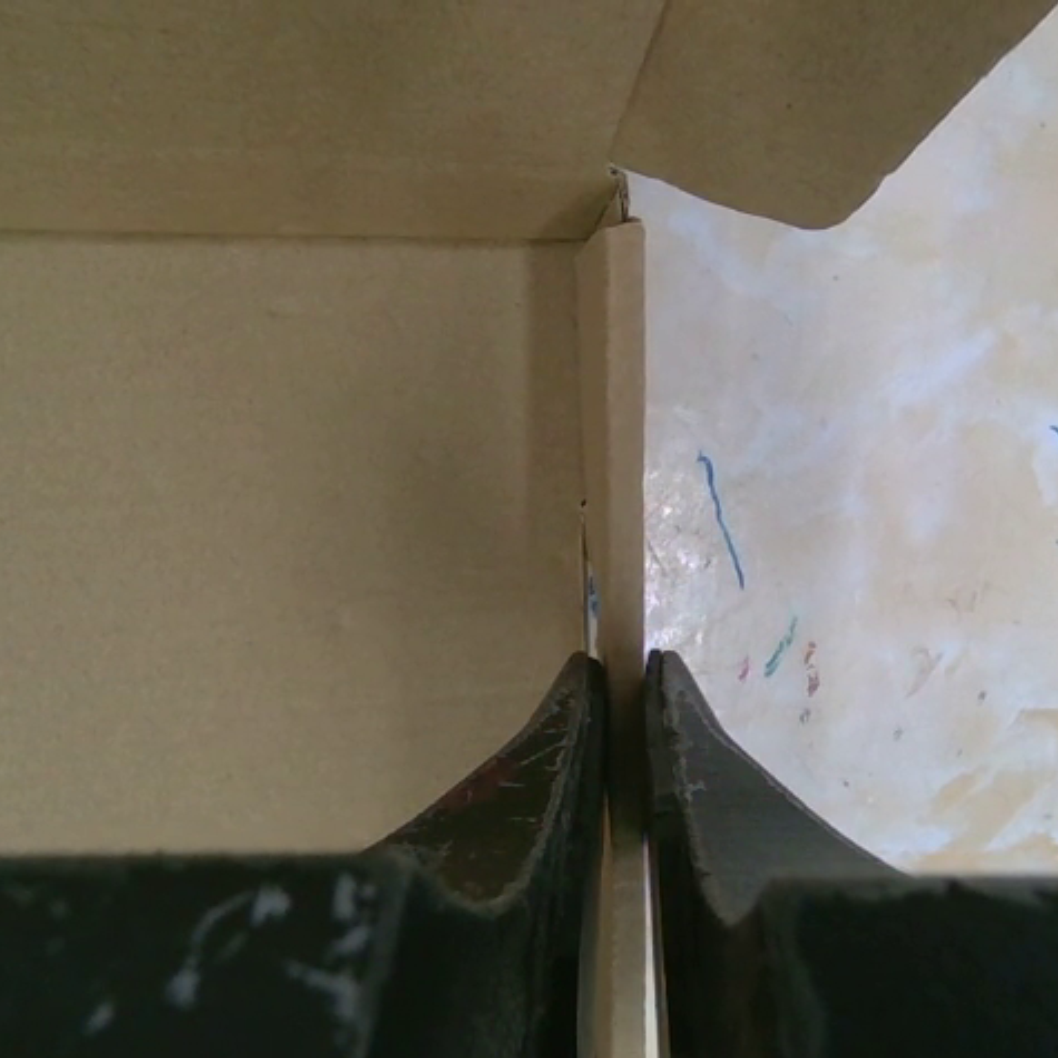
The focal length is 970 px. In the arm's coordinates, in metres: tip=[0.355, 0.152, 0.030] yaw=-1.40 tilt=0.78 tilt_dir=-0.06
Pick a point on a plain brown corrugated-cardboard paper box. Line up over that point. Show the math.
Plain brown corrugated-cardboard paper box: pixel (179, 266)
Going straight down, the gripper lands at: (613, 654)
Error right in the image ≈ -0.064 m
Error up in the image ≈ 0.061 m
Image right, in the arm's axes = (cos(yaw), sin(yaw)) = (cos(-1.40), sin(-1.40)) = (0.170, -0.985)
Image up, in the arm's axes = (-sin(yaw), cos(yaw)) = (0.985, 0.170)
Move = error right · image right + error up · image up = -0.064 · (0.170, -0.985) + 0.061 · (0.985, 0.170) = (0.049, 0.073) m
Goal = tip + move = (0.355, 0.152) + (0.049, 0.073) = (0.404, 0.225) m
Distance to move = √(0.049² + 0.073²) = 0.088 m
Lined up before the move (within 0.02 m)? 0.088 ≥ 0.02, so no
